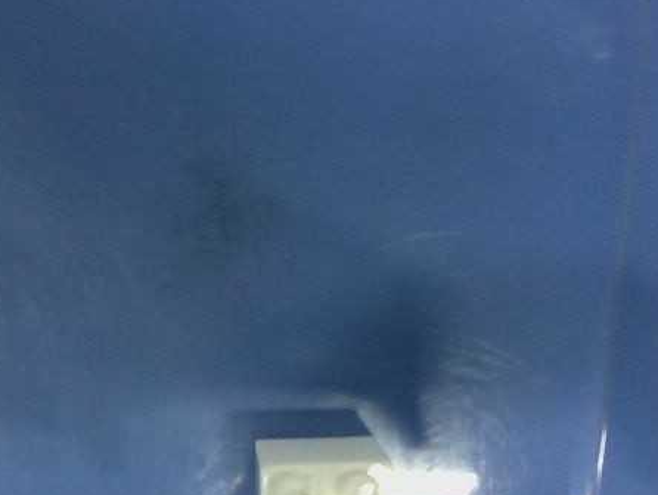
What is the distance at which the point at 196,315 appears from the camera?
0.177 metres

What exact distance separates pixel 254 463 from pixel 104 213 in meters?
0.078

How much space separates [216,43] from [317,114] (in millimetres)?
31

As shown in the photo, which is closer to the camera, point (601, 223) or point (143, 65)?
point (143, 65)

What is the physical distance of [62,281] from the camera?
0.171 m

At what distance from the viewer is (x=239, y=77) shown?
0.174 meters

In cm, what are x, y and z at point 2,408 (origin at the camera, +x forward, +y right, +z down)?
(17.0, -8.5, 4.2)

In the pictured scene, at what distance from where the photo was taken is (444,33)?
182 millimetres

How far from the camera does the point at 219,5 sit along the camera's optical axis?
172 mm

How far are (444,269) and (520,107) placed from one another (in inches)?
1.85

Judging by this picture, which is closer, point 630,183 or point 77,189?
point 77,189

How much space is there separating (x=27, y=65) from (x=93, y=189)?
0.034m

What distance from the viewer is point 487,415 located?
192 mm

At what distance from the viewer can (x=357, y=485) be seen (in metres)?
0.167

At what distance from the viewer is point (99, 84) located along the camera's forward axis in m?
0.169

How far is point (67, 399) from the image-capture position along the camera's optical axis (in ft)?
0.567

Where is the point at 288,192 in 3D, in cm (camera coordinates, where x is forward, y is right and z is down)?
(17.8, -1.1, -1.4)

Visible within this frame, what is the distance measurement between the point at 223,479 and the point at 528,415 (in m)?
0.087

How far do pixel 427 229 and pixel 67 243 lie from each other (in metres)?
0.094

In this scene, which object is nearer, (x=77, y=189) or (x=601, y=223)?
(x=77, y=189)

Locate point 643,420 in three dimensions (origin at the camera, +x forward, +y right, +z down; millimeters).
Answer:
(189, 85, 47)
